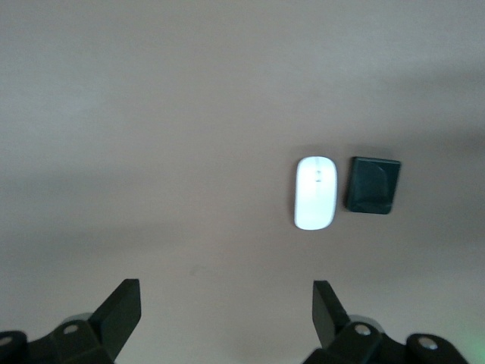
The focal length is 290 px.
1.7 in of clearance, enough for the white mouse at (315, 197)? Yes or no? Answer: no
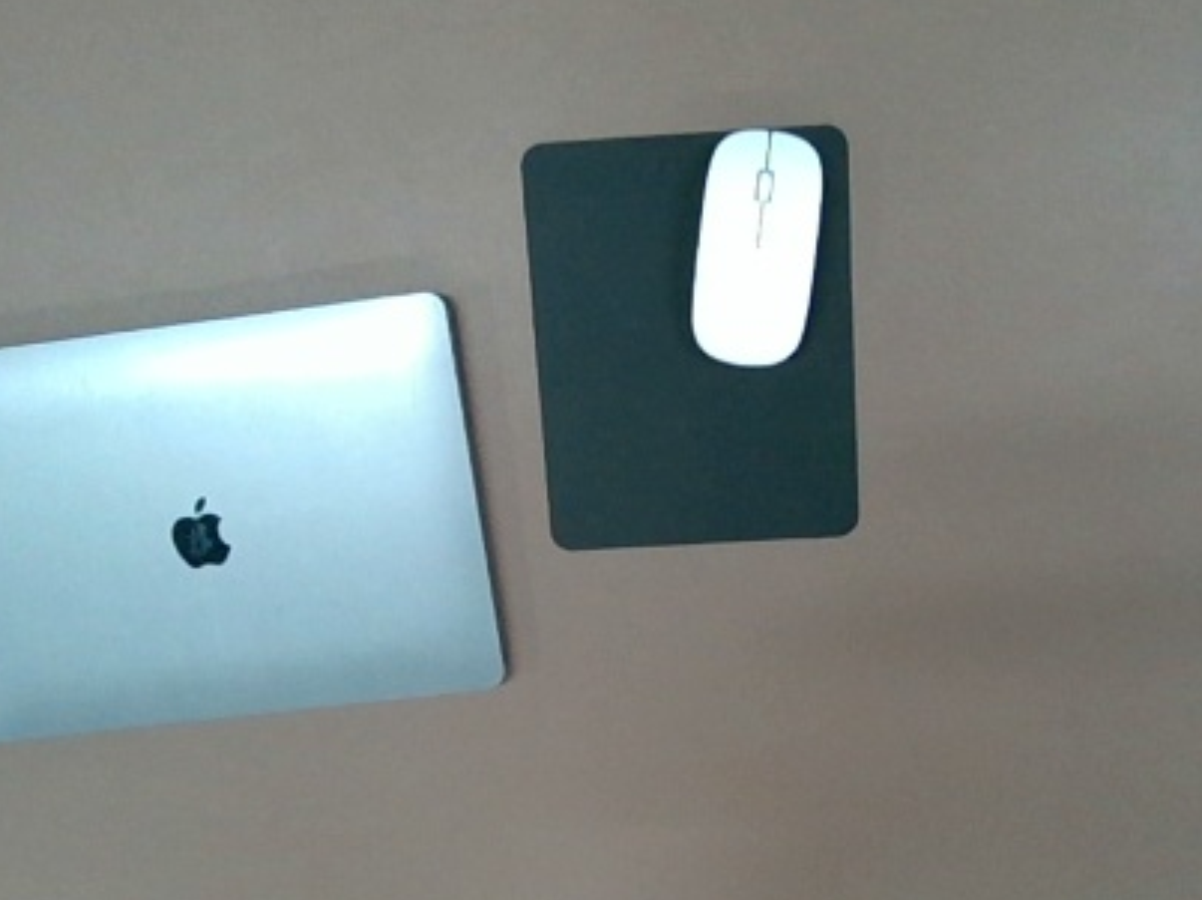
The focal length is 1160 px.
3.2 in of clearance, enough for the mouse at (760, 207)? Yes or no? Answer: yes
